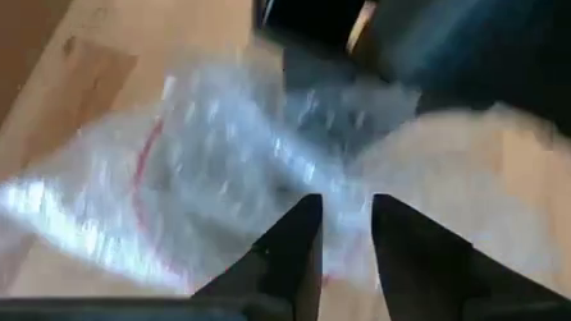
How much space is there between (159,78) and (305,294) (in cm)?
24.4

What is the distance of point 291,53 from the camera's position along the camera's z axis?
0.451ft

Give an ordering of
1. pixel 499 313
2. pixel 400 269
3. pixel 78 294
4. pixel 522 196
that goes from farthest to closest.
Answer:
pixel 522 196 → pixel 78 294 → pixel 400 269 → pixel 499 313

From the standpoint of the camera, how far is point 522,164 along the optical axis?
0.304 metres

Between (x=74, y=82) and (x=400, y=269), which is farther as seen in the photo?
(x=74, y=82)

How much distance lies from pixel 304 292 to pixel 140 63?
0.255 m

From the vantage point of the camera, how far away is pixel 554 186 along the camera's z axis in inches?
11.82

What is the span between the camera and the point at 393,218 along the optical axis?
88 millimetres

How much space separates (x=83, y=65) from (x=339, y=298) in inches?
8.54

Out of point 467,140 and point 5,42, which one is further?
point 467,140

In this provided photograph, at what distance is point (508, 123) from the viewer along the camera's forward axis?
1.046 ft

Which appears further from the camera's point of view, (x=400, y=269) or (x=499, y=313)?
(x=400, y=269)

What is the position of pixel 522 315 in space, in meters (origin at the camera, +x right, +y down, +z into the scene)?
(0.025, 0.017, 0.043)

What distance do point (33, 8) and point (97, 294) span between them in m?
0.172

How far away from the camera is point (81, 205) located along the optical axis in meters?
0.221

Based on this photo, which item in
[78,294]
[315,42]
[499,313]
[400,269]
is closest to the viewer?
[499,313]

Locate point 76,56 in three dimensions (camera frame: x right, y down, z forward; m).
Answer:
(-0.136, -0.068, 0.275)

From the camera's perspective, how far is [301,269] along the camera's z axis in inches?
2.62

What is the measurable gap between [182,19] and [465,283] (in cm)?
28.9

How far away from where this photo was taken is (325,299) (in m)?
0.237

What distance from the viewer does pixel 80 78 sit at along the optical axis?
26.9cm

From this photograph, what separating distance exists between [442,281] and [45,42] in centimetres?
29.2

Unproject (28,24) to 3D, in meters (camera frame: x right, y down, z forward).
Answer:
(-0.153, -0.081, 0.251)
